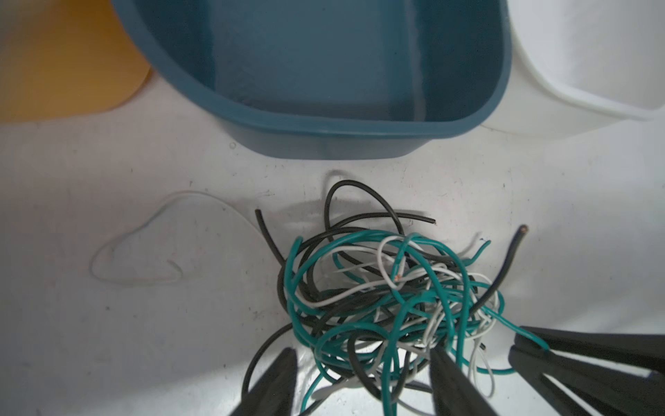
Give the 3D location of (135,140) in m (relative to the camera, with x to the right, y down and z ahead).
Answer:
(-0.116, -0.042, 0.121)

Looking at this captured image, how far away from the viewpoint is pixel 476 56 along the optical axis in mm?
141

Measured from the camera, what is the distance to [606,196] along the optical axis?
0.248 m

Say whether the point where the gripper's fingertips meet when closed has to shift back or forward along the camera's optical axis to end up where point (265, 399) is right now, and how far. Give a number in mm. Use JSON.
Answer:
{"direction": "back", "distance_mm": 30}

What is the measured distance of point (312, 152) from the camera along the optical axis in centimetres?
13.4

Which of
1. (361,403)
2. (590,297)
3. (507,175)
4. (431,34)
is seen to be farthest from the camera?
(590,297)

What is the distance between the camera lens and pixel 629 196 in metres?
0.263

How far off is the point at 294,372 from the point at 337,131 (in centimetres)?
8.9

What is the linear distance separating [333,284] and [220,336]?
2.66 inches

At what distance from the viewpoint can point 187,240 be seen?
12.5cm

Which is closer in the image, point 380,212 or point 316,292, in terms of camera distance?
point 316,292

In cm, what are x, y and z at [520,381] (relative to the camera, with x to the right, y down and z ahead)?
(13.4, 12.0, 19.3)

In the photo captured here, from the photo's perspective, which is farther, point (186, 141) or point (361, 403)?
point (361, 403)

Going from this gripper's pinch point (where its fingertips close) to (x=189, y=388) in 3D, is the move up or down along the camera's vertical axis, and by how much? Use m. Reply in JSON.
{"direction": "down", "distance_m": 0.028}

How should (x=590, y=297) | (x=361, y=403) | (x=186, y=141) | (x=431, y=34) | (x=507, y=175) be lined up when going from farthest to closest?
(x=590, y=297) > (x=507, y=175) > (x=431, y=34) > (x=361, y=403) > (x=186, y=141)

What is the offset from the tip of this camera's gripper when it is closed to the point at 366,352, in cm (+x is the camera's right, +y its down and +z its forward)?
(0.5, 1.8, 4.2)

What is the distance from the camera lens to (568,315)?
21.2 centimetres

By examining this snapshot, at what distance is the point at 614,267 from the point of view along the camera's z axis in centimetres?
24.2

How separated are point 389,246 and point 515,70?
0.127 meters

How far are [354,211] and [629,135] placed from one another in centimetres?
35.5

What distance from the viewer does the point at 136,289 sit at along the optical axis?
0.117 m

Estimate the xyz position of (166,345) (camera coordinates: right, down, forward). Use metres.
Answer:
(-0.098, 0.057, 0.118)

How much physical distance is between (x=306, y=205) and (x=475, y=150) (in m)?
0.145

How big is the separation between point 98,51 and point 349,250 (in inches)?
6.38

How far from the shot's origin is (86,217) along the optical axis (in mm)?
112

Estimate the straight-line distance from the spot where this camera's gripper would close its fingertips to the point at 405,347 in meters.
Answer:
0.050

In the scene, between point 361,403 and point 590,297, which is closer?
point 361,403
